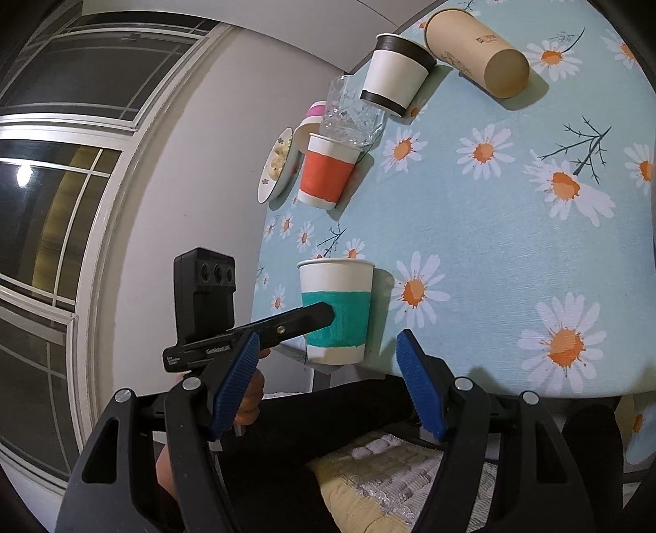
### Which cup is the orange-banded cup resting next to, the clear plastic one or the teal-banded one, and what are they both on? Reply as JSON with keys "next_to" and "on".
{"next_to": "clear plastic cup", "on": "table"}

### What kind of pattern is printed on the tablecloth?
White daisies with orange centres

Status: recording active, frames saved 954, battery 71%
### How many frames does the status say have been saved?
The status says 954 frames have been saved.

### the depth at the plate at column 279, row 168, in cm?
53.2 cm

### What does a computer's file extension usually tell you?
The type of file

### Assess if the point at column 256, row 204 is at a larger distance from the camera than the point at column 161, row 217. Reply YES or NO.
YES

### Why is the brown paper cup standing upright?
It isn't; it's lying on its side.

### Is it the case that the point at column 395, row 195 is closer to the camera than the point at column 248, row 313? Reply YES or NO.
YES

